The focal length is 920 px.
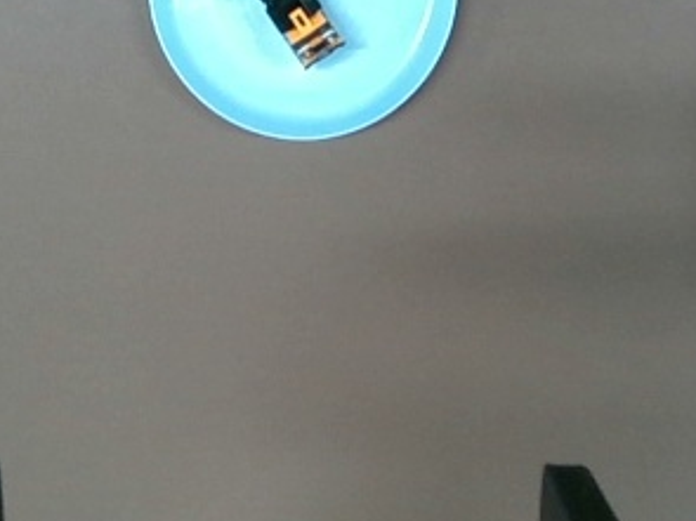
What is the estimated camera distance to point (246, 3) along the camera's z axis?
545mm

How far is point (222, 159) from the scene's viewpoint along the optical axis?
579mm

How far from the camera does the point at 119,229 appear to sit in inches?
23.27

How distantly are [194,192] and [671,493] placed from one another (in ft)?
1.251

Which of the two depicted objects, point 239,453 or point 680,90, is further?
point 239,453

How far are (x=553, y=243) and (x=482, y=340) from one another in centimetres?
7.9

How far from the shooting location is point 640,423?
629 mm

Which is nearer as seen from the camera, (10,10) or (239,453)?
(10,10)

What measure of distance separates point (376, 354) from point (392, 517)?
0.389ft

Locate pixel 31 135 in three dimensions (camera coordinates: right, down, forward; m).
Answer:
(-0.202, -0.080, 0.574)

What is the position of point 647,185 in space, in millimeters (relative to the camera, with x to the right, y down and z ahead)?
(191, -49, 584)

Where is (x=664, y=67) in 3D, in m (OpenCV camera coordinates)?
(0.197, -0.121, 0.564)

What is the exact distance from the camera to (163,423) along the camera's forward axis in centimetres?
62.8

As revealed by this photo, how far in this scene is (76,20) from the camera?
1.819 ft

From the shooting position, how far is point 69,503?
0.644 metres

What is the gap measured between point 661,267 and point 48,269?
0.400 metres

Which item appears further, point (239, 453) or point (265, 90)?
point (239, 453)

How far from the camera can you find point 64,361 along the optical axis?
0.616m

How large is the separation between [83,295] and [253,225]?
0.403ft

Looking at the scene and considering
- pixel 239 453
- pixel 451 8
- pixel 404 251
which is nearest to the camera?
pixel 451 8

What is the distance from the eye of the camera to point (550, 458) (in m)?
0.636

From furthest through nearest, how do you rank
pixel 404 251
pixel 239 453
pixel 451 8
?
pixel 239 453 → pixel 404 251 → pixel 451 8

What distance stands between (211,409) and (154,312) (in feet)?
0.251
